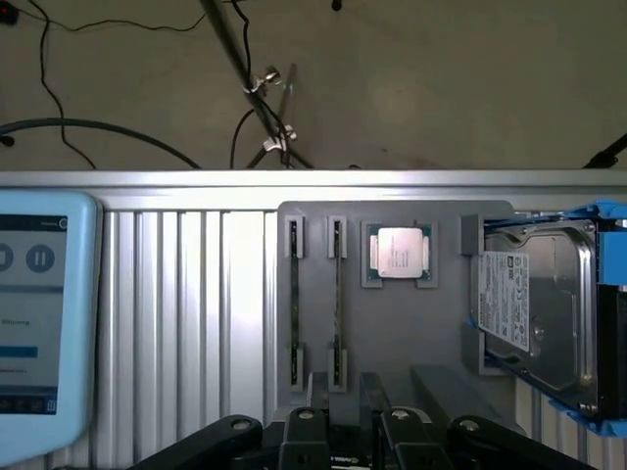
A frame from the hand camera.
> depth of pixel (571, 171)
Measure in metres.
About 0.345 metres from the camera.
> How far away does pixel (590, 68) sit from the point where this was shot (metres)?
1.210 metres, roughly.
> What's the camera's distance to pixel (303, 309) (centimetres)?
Looks like 33.8 centimetres.
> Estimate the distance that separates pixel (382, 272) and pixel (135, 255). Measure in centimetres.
~22.2 centimetres
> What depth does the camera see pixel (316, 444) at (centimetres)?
About 8.4 centimetres from the camera.
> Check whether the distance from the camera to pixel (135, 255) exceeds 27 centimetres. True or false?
true
